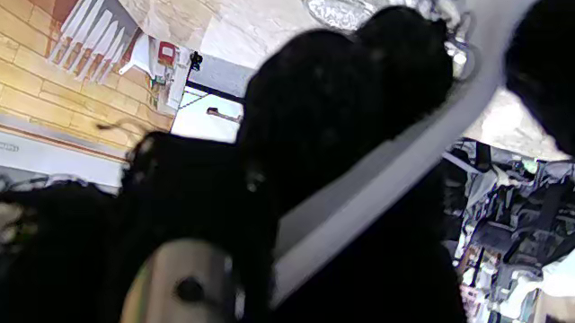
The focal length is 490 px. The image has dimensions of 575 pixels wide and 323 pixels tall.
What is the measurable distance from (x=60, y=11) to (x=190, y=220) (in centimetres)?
70.0

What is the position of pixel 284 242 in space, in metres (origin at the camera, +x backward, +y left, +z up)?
(-0.074, 0.001, -0.012)

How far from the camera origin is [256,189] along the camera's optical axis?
69mm

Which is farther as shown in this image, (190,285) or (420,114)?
(420,114)

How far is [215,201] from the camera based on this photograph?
64 mm

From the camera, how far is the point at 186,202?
64mm

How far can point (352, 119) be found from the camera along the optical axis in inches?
3.10

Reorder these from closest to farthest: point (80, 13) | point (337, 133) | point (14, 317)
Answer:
point (14, 317), point (337, 133), point (80, 13)

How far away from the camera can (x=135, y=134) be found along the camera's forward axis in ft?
3.241

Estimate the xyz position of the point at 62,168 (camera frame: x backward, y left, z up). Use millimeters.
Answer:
(-751, 358, -11)

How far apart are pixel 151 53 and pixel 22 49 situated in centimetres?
36.1

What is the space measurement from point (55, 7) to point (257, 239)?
2.276ft

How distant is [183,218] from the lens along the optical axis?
0.062 meters

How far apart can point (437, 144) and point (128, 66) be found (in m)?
0.868

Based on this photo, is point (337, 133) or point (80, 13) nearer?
point (337, 133)

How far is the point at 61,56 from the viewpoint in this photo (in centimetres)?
68.1

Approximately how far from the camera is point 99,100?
81.2 cm

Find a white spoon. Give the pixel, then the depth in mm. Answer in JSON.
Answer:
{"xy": [428, 129], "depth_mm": 84}
